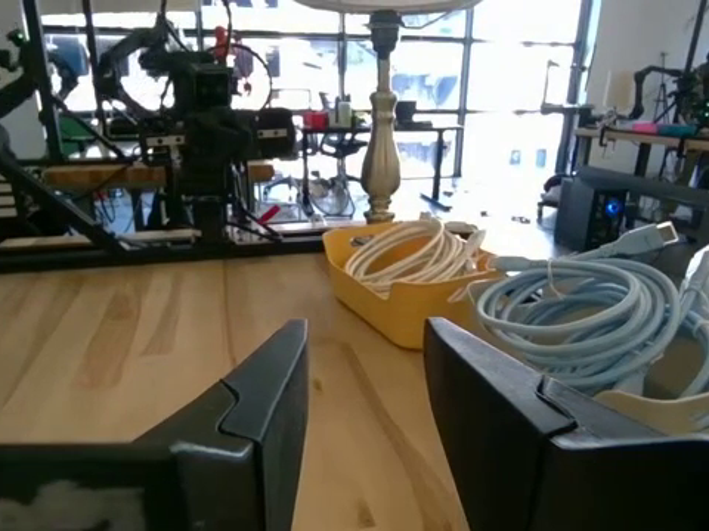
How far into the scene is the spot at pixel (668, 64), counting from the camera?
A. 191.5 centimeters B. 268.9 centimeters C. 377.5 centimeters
C

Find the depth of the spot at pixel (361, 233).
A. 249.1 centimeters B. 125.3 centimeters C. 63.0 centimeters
C

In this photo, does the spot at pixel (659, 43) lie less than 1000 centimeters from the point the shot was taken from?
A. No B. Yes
B

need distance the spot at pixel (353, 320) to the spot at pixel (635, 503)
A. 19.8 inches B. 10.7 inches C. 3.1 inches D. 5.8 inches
A

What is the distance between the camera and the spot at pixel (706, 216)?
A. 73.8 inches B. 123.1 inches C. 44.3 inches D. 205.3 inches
B

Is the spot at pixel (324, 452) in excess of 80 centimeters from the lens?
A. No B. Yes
A

